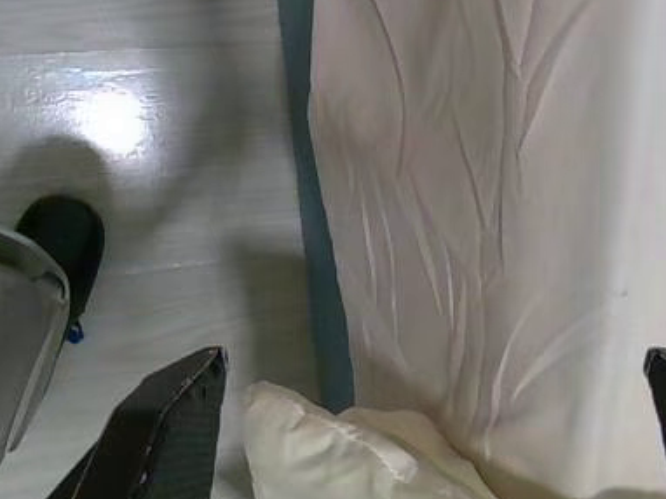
### i need the depth for the surface at (461, 63)
(Unit: cm) Just the number.
28.9

### Guess how far the surface at (152, 293) is from the lens. (Unit: cm) Just the number.
65.3

### Seen from the camera, which is farther off, the surface at (237, 131) or the surface at (621, 171)?
surface at (237, 131)

### Estimate depth: the surface at (468, 379). (Unit: cm) Just the number.
32.1

### From where the camera stands, is the surface at (611, 484) or the surface at (393, 367) closer?
surface at (611, 484)

### Give me the direct distance from the surface at (611, 484) to the surface at (621, 171). (Unit: cm) Just the number.
12.6

